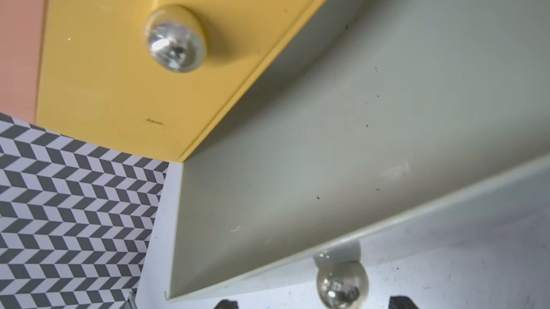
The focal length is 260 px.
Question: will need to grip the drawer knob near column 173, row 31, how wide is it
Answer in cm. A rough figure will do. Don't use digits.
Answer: Two centimetres

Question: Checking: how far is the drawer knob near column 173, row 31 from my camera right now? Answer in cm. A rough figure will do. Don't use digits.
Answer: Eight centimetres

